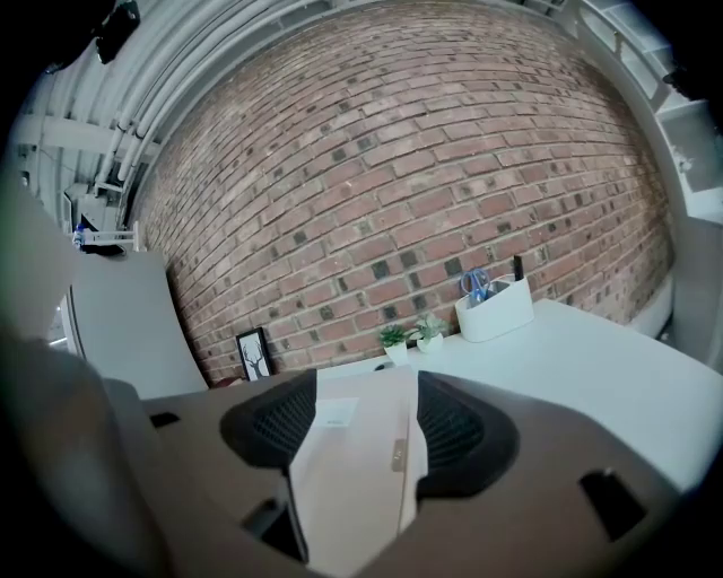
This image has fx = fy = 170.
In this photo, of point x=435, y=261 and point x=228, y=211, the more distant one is point x=228, y=211.
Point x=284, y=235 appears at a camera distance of 48.8 centimetres.
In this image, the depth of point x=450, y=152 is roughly 36.4 centimetres.
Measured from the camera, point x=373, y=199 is 42.3 centimetres away.
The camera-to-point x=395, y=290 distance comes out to 44.8 centimetres.
